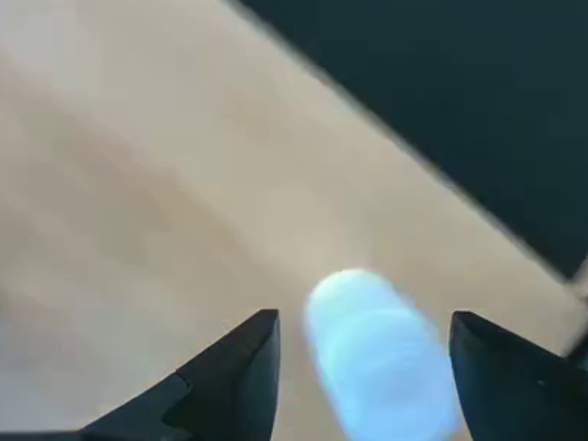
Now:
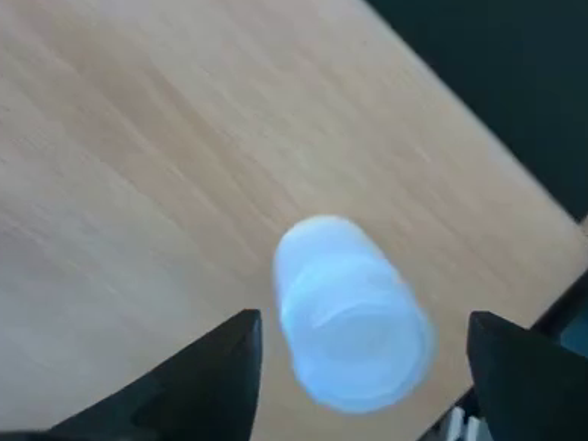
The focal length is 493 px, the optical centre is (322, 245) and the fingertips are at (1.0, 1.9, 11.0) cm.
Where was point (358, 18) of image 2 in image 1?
[348, 120]
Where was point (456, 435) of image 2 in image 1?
out of view
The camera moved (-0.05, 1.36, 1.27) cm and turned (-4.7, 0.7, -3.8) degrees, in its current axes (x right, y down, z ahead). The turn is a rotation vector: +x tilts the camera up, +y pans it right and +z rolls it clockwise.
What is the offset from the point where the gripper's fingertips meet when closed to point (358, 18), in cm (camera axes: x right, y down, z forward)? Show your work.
In image 1: (348, 120)
Lens distortion: small
Without the rotation = (348, 120) rotated by (4.7, -0.7, 3.8) degrees = (352, 78)
Disparity in y = 78 − 18 = 60 px
Pixels from centre = 78 − 245 = -167 px
Depth = (focal length × move down − pixels from centre × move ahead) ÷ disparity = (493 × 1.36 − (-167) × 1.27) ÷ 60 = (670.48 − (-212.09)) ÷ 60 = 882.57 ÷ 60 = 14.7 cm
Right of the camera = (x − centre x) × depth ÷ focal length = (358 − 322) × 14.7 ÷ 493 = 1.1 cm
Down from the camera = (y − centre y) × depth ÷ focal length = (18 − 245) × 14.7 ÷ 493 = -6.8 cm
Offset = (right, down, depth) − fingertips = (1.1, -6.8, 14.7) − (1.0, 1.9, 11.0) = (0.1, -8.7, 3.7) cm
Is that point where the fingertips would close? no
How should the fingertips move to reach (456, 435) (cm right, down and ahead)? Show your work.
In image 1: out of view, so can't triangulate
Depth by eye ≈ 23.9 cm
Right of the camera = (x − centre x) × depth ÷ focal length = (456 − 322) × 23.9 ÷ 493 = 6.5 cm
Down from the camera = (y − centre y) × depth ÷ focal length = (435 − 245) × 23.9 ÷ 493 = 9.2 cm
Offset = (right, down, depth) − fingertips = (6.5, 9.2, 23.9) − (1.0, 1.9, 11.0) = (5.5, 7.3, 12.9) cm
Is that point where the fingertips would close? no
